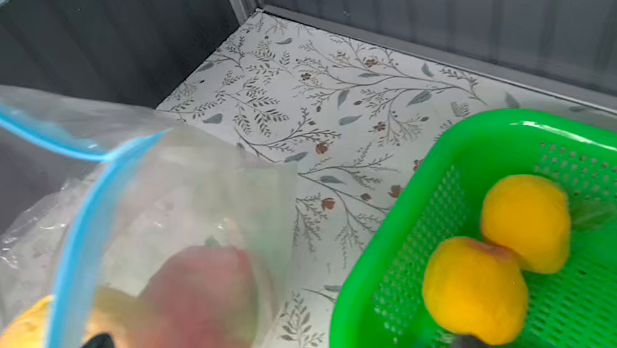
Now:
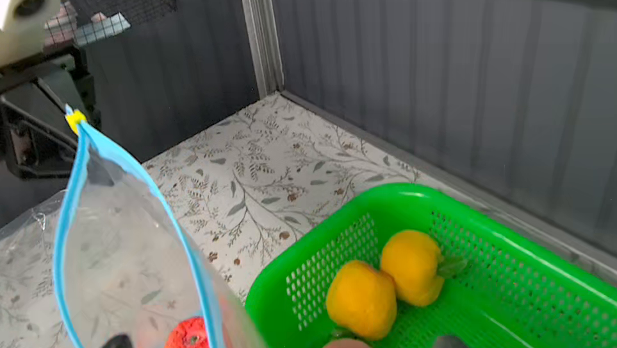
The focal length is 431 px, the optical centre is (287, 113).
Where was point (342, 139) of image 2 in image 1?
[361, 53]
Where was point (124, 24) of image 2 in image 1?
out of view
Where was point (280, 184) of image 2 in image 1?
[301, 133]
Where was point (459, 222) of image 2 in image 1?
[594, 154]
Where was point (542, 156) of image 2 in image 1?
out of view
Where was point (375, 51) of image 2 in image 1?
out of view
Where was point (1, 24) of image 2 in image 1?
out of view
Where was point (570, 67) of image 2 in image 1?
out of view
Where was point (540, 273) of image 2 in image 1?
out of view
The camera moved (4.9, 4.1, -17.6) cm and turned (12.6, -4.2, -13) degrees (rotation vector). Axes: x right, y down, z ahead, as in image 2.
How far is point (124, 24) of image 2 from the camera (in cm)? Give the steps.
Same point in image 1: out of view, so can't triangulate
Depth ~ 62.1 cm
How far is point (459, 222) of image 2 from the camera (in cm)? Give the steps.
Same point in image 1: (594, 154)
Lens distortion: small, but non-square pixels can throw off triangulation
Depth ~ 46.5 cm
